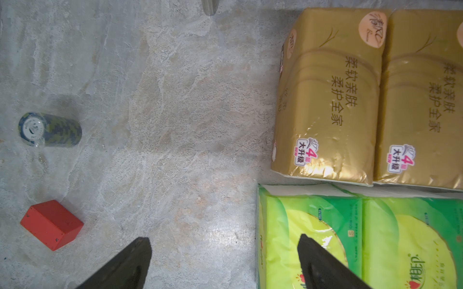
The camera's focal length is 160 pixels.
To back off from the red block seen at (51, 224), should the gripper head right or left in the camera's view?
Right
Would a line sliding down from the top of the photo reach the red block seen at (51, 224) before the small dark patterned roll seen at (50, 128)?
No
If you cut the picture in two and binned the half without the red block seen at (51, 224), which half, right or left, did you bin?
Right
